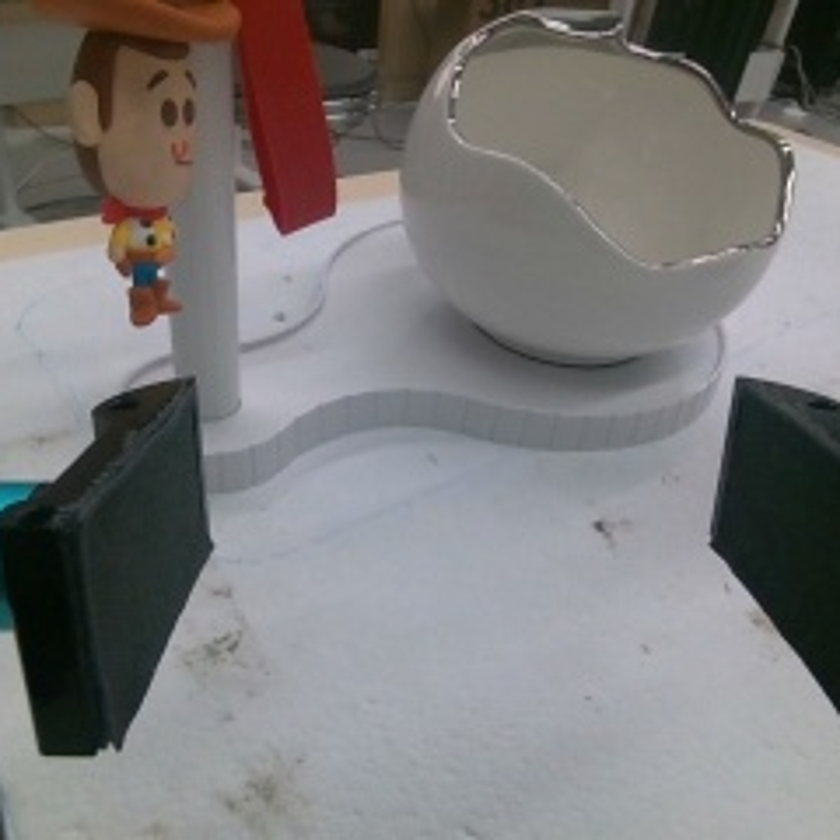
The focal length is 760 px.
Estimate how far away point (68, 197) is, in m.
1.829
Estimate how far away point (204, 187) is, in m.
0.191
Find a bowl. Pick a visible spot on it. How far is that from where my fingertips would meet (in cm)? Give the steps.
Where the fingertips would meet: pixel (460, 470), depth ~ 11.4 cm
Bowl: pixel (600, 194), depth ~ 32.4 cm
Ahead = object depth - fingertip depth = 32.4 - 11.4 = 21.0 cm
Right of the fingertips ~ 7.8 cm
Down from the fingertips ~ -10.4 cm
Distance = sqrt(ahead**2 + right**2 + down**2) = sqrt(21.0**2 + 7.8**2 + (-10.4)**2) = 24.7 cm
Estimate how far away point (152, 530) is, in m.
0.086
